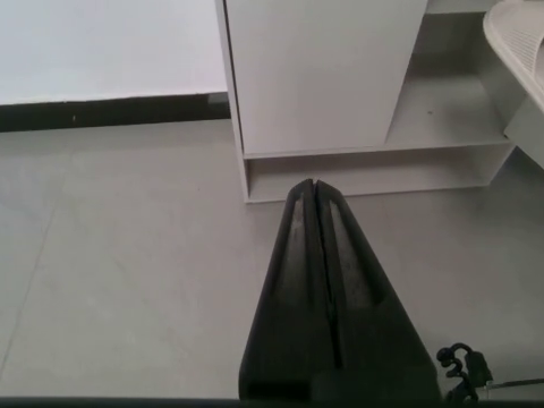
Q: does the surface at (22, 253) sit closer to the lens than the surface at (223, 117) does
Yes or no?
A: Yes
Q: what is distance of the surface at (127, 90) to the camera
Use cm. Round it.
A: 69cm
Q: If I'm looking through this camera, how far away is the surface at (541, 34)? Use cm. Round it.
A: 29cm
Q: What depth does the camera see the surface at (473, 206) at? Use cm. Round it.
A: 64cm
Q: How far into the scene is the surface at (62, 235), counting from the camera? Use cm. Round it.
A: 61cm
